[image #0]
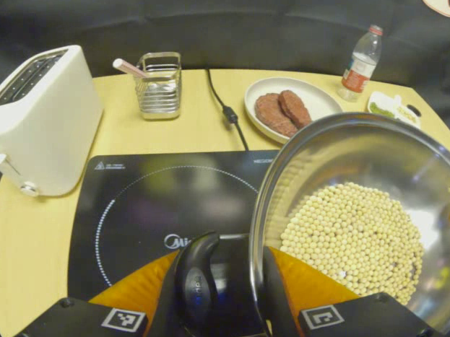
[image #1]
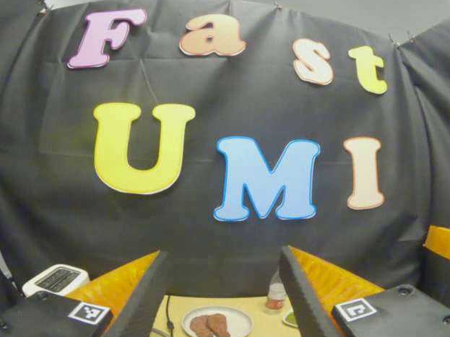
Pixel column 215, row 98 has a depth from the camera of 53.4 centimetres.
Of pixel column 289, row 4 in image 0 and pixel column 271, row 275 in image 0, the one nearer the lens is pixel column 271, row 275 in image 0.
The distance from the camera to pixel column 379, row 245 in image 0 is 17.6 centimetres.
